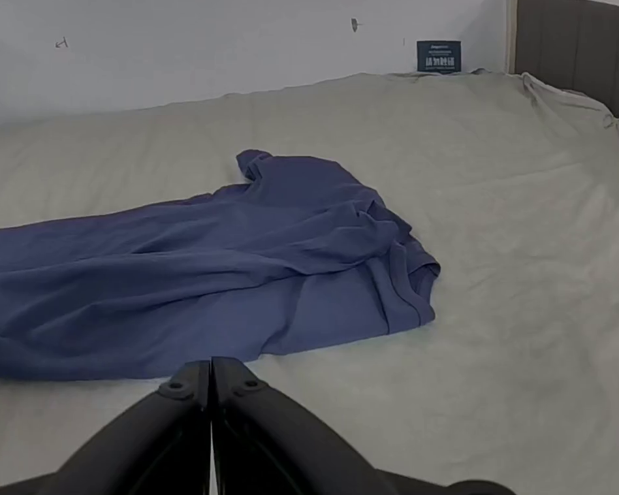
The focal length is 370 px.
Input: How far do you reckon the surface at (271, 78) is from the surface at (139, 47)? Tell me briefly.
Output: About 44.2 cm.
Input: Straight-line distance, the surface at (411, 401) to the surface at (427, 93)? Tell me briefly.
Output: approx 83.9 cm
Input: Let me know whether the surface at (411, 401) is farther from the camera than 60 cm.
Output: No
